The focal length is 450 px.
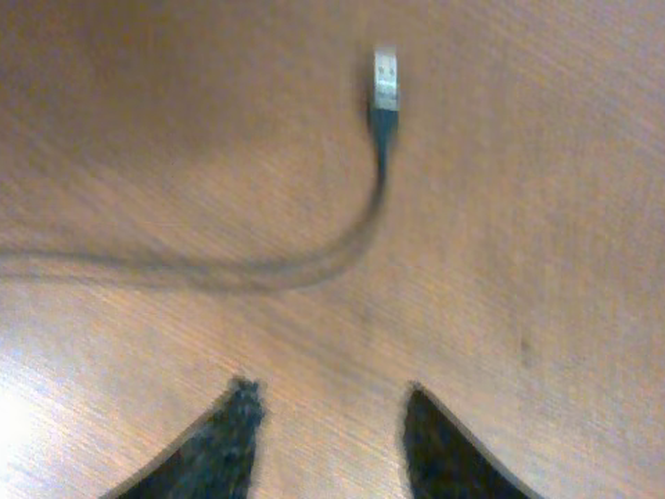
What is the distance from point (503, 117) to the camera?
205 millimetres

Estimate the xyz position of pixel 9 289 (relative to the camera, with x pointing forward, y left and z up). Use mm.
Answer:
(184, 132, -16)

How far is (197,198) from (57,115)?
0.229 ft

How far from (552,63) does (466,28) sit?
44 millimetres

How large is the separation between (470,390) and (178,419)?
123mm

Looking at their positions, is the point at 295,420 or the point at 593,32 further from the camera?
the point at 593,32

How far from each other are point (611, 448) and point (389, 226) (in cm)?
13.7

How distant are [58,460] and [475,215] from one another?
200 mm

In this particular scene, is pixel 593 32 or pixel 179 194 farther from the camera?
pixel 593 32

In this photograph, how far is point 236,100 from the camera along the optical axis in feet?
0.651

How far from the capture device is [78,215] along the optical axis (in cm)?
18.9

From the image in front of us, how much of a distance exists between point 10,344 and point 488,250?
0.203 metres

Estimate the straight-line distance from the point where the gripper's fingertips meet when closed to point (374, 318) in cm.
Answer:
9.9

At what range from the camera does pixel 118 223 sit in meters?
0.190

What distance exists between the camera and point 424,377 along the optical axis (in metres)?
0.191

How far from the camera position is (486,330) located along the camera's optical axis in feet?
0.638

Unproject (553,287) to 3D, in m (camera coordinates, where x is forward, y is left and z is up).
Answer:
(0.198, -0.099, -0.017)

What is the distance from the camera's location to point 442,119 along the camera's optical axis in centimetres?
20.3

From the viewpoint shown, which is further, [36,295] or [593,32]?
[593,32]

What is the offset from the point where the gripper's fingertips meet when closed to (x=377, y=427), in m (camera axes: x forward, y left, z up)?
(0.092, -0.018, -0.041)

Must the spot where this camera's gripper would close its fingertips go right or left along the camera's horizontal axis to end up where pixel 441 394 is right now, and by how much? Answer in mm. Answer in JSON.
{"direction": "right", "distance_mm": 46}

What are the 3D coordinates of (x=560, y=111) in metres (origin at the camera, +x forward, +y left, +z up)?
(0.207, -0.107, 0.064)

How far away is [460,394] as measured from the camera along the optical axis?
191 millimetres

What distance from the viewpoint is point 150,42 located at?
19.9 cm

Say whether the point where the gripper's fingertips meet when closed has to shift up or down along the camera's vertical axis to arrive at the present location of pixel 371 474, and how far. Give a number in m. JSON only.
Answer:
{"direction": "down", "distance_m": 0.060}
